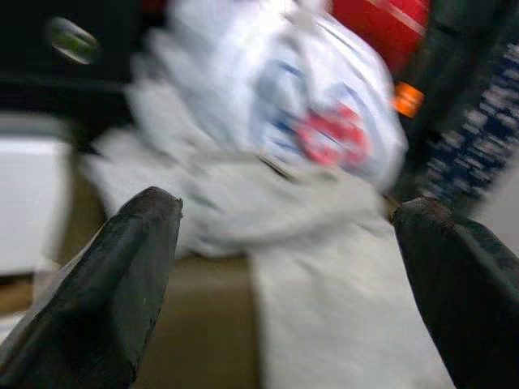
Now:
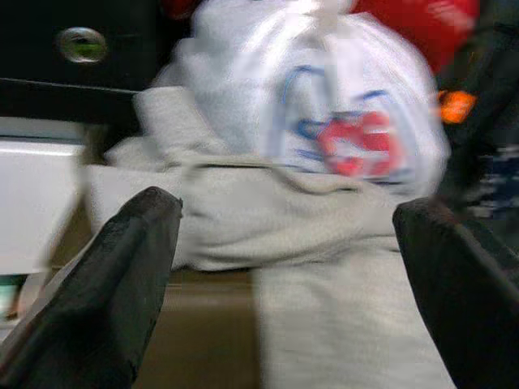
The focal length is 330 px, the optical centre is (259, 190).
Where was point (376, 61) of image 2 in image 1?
[344, 60]
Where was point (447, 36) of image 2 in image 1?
[403, 38]
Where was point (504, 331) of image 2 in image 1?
on the gripper
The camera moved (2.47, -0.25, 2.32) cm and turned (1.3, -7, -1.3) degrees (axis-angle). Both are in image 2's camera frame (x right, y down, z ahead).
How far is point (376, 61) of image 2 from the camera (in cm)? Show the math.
In image 1: (344, 60)
Lens distortion: small
Corrected for the turn = (344, 60) rotated by (-1.3, 7, 1.3) degrees = (391, 66)
Disparity in x = 391 - 376 = 15 px
Pixels from centre = 391 - 259 = 132 px
Depth = (focal length × move right - pixels from centre × move ahead) / disparity = (330 × 2.47 - 132 × 2.32) / 15 = (815.1 - 306.24) / 15 = 508.86 / 15 = 33.9 cm
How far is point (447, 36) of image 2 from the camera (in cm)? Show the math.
In image 1: (403, 38)
Lens distortion: small
Corrected for the turn = (403, 38) rotated by (-1.3, 7, 1.3) degrees = (456, 41)
Disparity in x = 456 - 447 = 9 px, too small to triangulate
Estimated depth ≈ 39.8 cm
